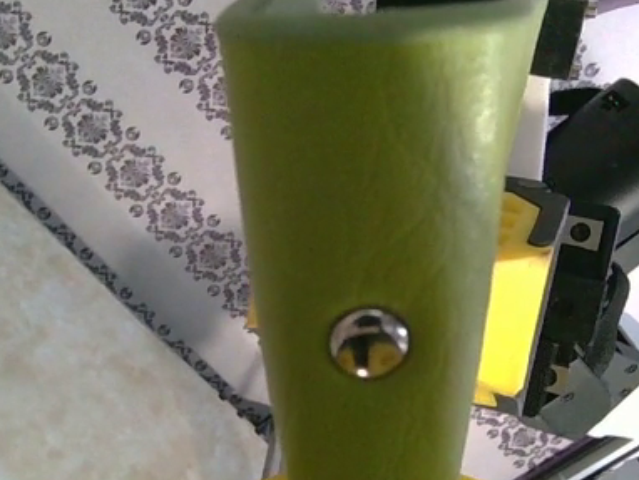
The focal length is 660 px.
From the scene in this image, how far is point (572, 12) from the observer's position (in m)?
0.186

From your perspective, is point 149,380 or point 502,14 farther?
point 149,380

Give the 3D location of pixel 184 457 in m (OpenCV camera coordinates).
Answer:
(-0.120, 0.195, 0.592)

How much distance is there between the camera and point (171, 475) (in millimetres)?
563

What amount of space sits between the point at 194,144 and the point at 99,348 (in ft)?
0.743

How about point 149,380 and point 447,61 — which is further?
point 149,380

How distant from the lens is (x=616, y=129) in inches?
9.97

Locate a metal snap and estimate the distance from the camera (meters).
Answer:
[368,342], 0.049 meters

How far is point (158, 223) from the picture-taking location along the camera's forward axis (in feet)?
2.374

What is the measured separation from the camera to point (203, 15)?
0.648m

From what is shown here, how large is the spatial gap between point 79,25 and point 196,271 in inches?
10.71

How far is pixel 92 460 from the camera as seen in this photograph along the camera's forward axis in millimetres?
506

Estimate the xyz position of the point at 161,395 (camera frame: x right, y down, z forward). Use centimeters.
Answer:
(-14.7, 14.6, 62.4)

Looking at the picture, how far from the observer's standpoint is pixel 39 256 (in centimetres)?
61.4

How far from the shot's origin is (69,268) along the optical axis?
2.089 ft

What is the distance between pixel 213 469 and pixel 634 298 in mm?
493

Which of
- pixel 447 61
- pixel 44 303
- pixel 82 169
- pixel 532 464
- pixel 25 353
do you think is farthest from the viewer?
pixel 532 464

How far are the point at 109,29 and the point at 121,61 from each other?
0.031 meters
